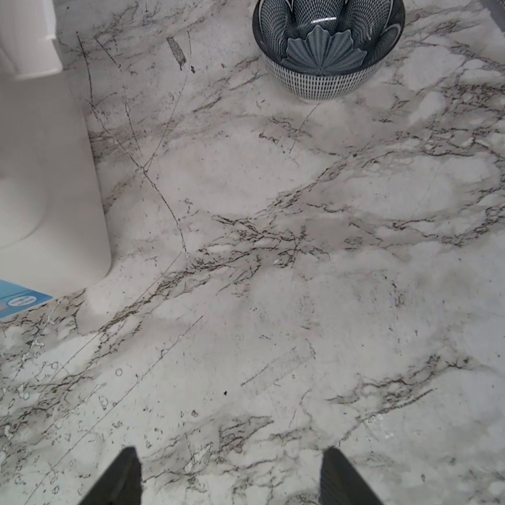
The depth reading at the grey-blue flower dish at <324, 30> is 12 in.
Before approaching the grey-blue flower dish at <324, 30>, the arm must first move 3 in to the right and 5 in up.
